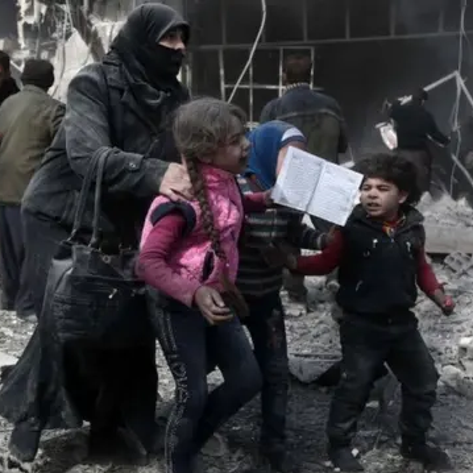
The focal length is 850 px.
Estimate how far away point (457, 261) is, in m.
7.15
